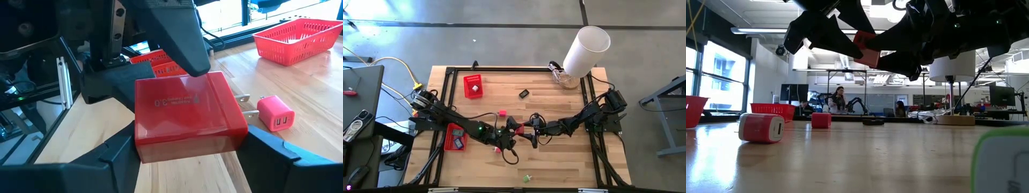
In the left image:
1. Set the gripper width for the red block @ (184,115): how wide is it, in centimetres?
5.5
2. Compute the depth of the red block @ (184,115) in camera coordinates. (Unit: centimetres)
9.0
